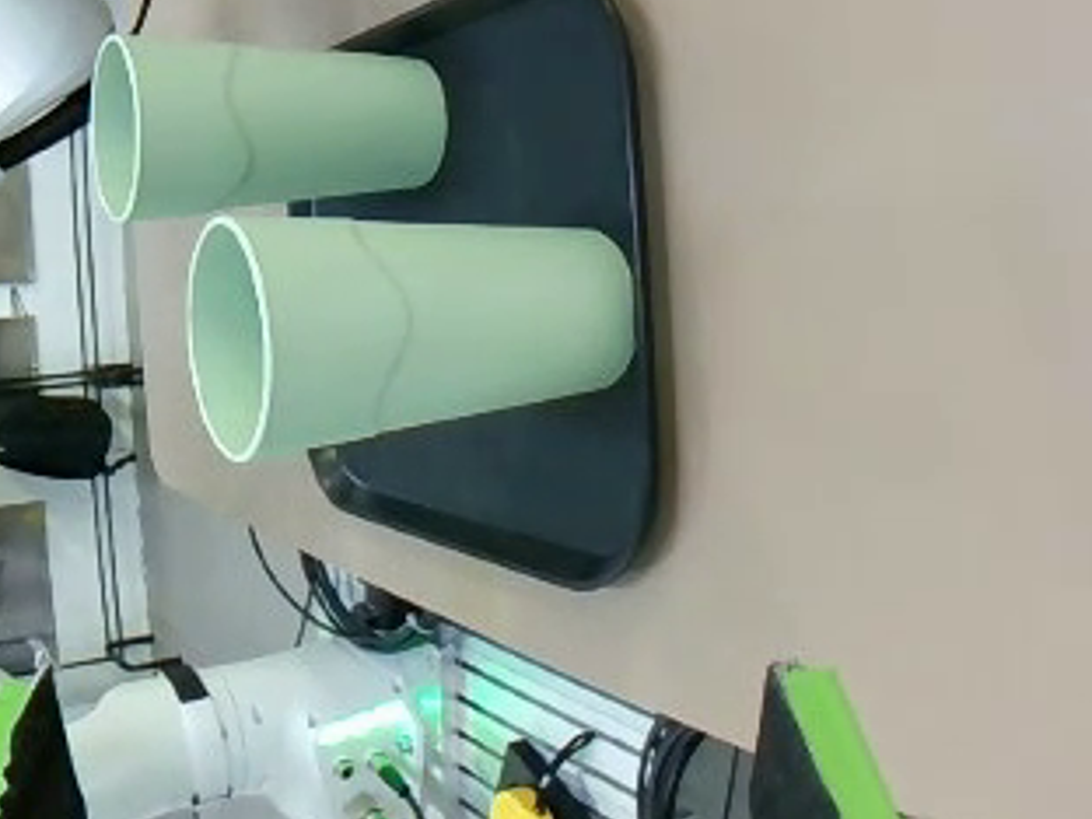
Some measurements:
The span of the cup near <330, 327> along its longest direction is 171 millimetres.
